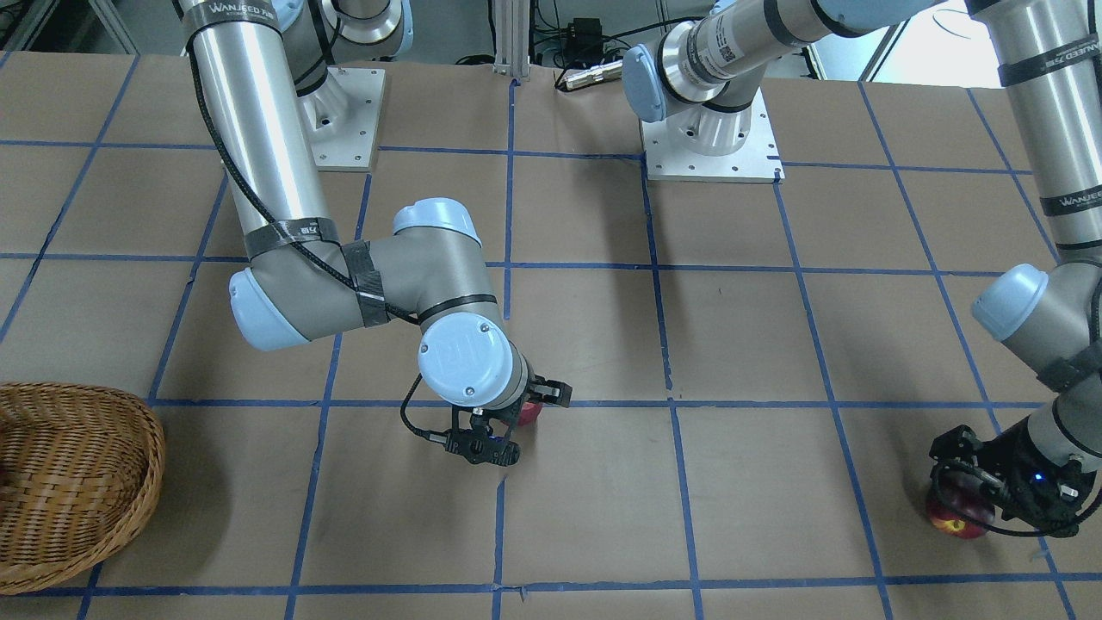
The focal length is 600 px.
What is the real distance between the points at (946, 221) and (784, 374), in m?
0.461
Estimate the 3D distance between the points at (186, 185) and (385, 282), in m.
0.719
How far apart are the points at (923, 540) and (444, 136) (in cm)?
97.8
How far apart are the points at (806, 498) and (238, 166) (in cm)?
77.2
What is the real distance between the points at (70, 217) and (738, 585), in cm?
115.8
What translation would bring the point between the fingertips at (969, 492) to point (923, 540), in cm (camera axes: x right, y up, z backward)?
-5.4, -6.7, -1.1
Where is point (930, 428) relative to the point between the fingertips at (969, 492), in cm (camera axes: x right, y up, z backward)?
0.3, 6.6, -8.6
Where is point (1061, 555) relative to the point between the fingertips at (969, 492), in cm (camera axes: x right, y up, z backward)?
12.3, -8.5, -0.6
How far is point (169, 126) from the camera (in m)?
1.083
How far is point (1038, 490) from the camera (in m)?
0.614
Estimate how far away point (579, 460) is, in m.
0.819
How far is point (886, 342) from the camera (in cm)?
93.9
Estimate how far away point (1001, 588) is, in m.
0.760
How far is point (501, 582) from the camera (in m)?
0.738
